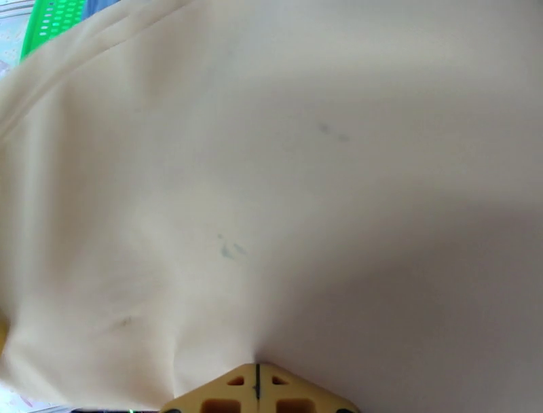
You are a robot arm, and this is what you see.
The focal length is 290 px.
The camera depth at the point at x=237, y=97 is 8.6 cm.
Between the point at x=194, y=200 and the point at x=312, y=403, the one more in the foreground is the point at x=312, y=403.
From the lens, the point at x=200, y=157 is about 9.2 cm away.
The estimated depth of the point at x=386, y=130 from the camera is 7.0 cm.
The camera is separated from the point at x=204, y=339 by 9.6 cm.
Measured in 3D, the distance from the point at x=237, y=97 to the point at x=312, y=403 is 9.4 cm.
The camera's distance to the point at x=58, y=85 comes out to 11.9 cm.
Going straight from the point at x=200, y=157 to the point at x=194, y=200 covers 1.5 cm.
